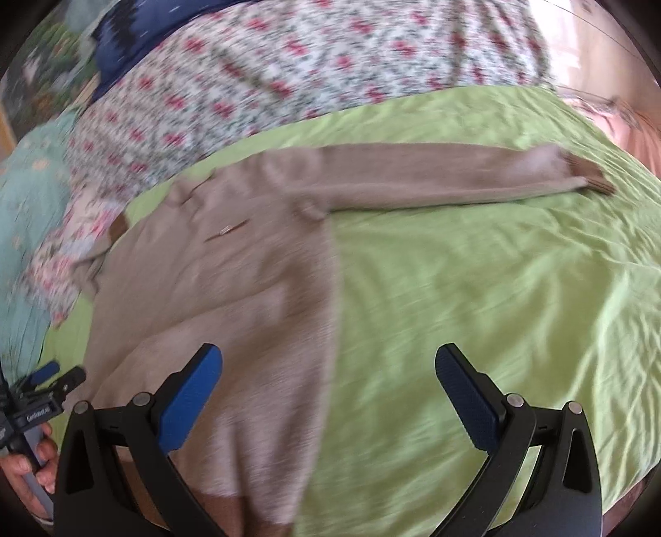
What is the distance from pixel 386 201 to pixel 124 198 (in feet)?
2.482

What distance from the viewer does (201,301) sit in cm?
27.9

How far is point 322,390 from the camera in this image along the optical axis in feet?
0.528

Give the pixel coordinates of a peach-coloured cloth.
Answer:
(636, 136)

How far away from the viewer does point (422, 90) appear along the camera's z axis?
0.425 m

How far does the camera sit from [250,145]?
18.08 inches

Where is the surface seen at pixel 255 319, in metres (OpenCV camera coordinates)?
(-0.067, 0.043, 0.225)

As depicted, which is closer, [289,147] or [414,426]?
[414,426]

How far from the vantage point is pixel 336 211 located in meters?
0.291

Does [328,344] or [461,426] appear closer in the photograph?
[461,426]

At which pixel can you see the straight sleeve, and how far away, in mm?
(434, 177), 247 mm

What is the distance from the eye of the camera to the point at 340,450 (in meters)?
0.141

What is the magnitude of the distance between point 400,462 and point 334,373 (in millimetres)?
82

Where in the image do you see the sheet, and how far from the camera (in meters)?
[474,289], 0.169 meters

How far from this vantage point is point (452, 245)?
0.198 meters

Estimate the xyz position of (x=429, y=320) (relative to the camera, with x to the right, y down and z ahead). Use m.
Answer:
(0.074, 0.035, 0.171)

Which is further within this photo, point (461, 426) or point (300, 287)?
point (300, 287)

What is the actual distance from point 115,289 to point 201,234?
0.246 meters

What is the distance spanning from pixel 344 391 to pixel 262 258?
178 mm

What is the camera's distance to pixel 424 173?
0.844 feet
